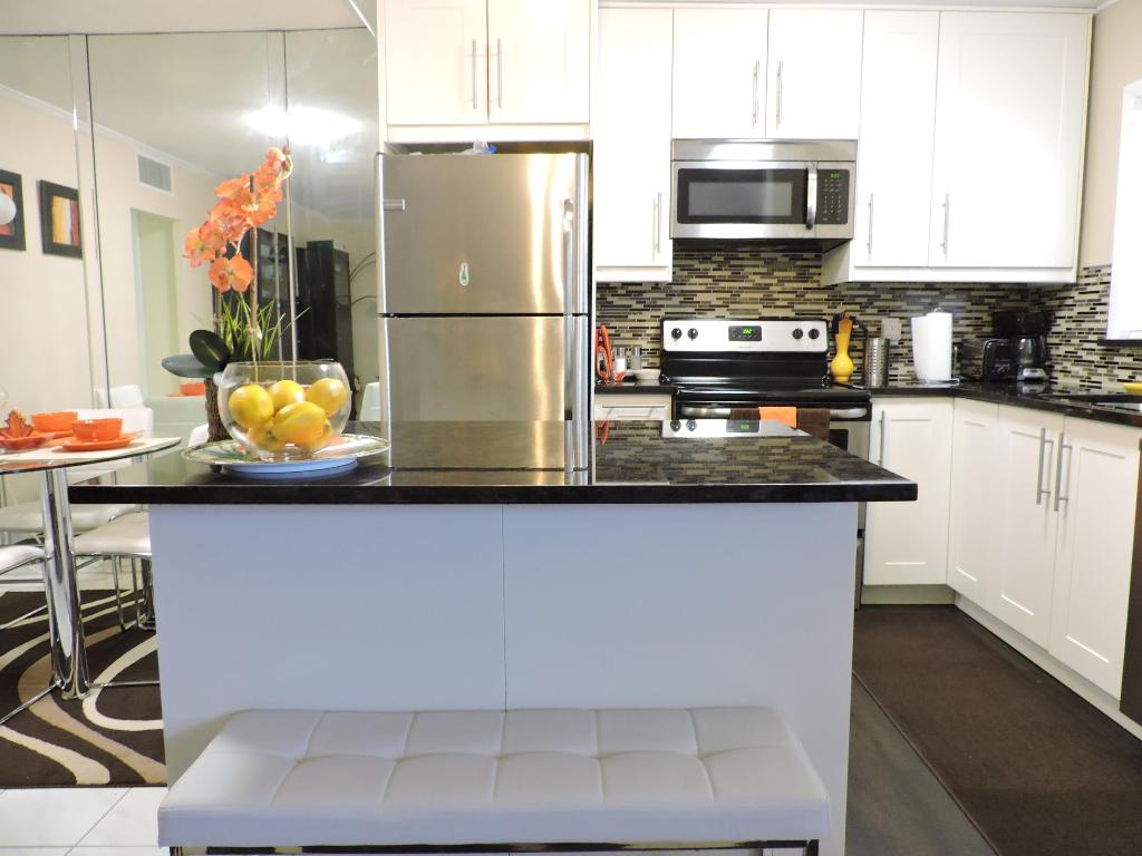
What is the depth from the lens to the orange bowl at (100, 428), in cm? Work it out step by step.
Opposite edges: (72, 432), (122, 429)
Real span across the line of sight ≈ 16.1 cm
Span in pixels = √((122 - 72)² + (432 - 429)²) = 50 px
Focal length ≈ 790 px
Depth = focal length · real span / span in pixels = 790 · 16.1 / 50 = 254.4 cm
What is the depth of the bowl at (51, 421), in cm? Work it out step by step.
Opposite edges: (32, 423), (78, 419)
Real span across the line of sight ≈ 16.1 cm
Span in pixels = √((78 - 32)² + (423 - 419)²) = 46 px
Depth = focal length · real span / span in pixels = 790 · 16.1 / 46 = 276.5 cm
